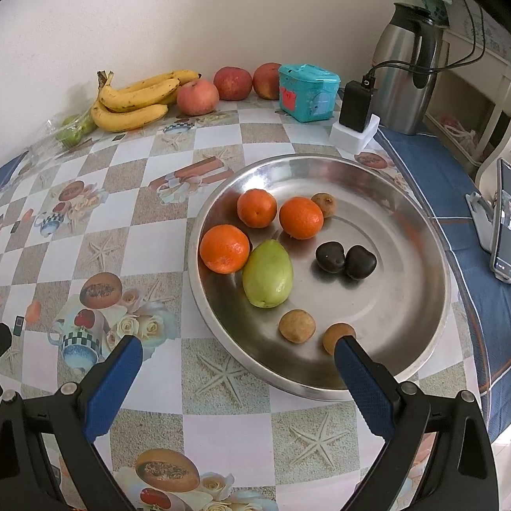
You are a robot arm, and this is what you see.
Q1. Perspective aside, which is smaller, the green pear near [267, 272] or the small brown round fruit near [297, 325]?
A1. The small brown round fruit

Q2. The steel bowl near [396, 309] is where the green pear has to end up. Which way does it move, left or right?
A2. Right

Q3. Up or down in the image: which way must the small brown round fruit near [297, 325] move to reach the teal box near [308, 89]?
A3. Up

Q4. The teal box near [308, 89] is where the small brown round fruit near [297, 325] needs to go. Does it have to move closer to the camera or farther from the camera?
A4. Farther

